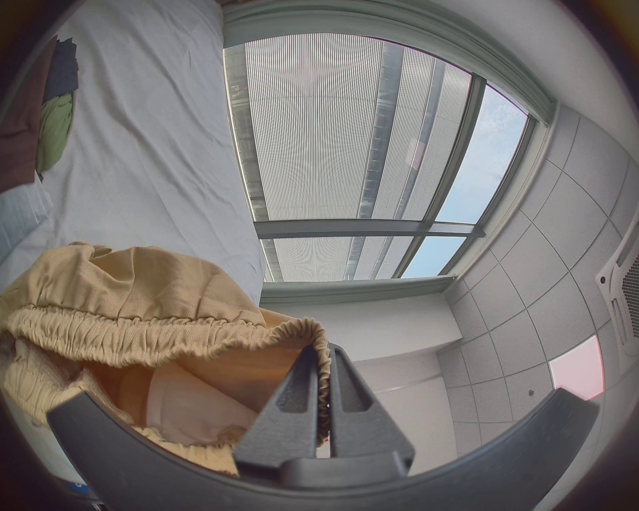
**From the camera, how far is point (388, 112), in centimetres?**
about 88.3 centimetres

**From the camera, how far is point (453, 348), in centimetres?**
about 199.5 centimetres

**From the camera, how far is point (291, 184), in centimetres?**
about 126.2 centimetres

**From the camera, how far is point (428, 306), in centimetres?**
about 223.0 centimetres

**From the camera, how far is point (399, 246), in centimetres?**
about 176.8 centimetres

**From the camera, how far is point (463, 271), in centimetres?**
about 191.8 centimetres

